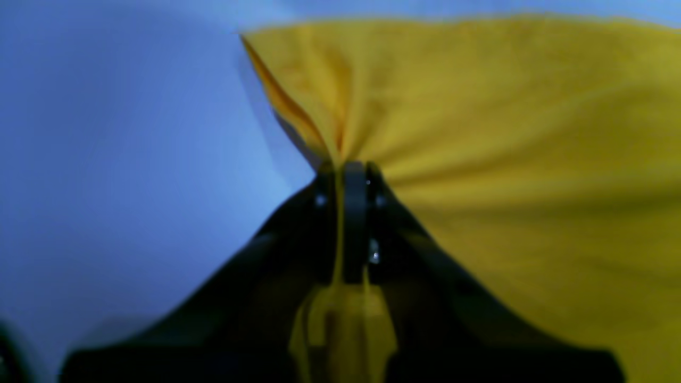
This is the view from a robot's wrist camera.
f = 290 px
Operator: Please tell me the depth of point [485, 59] as seen from the camera.
A. 9.4 inches B. 3.3 inches C. 5.6 inches
Robot: C
Operator: I'd like the distance from the camera to point [419, 151].
A. 10.7 inches B. 5.0 inches C. 22.9 inches
Robot: B
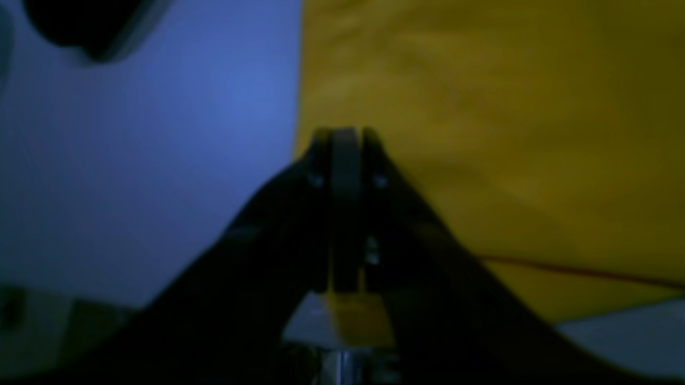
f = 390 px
Operator: Please tell me the depth of point [437, 88] as seen from the camera.
A. 4.9 inches B. 1.6 inches C. 0.9 inches D. 2.8 inches
Robot: A
Operator: I'd like the distance from the camera to point [536, 173].
A. 7.1 inches B. 1.7 inches C. 4.4 inches D. 2.8 inches
Robot: C
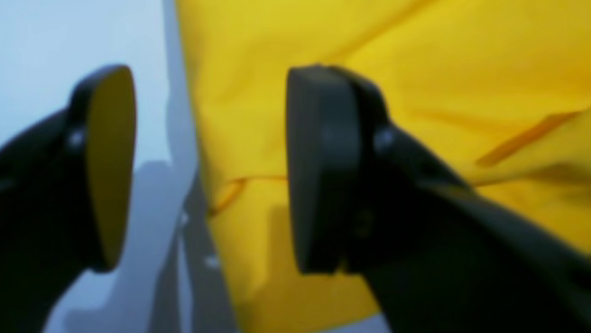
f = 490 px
Operator: Please tell me the depth of point [497, 66] as seen from the camera.
A. 8.7 inches B. 17.1 inches C. 4.5 inches D. 33.5 inches
Robot: A
Operator: I'd like the distance from the camera to point [484, 82].
A. 8.8 inches B. 4.1 inches C. 1.9 inches
Robot: A
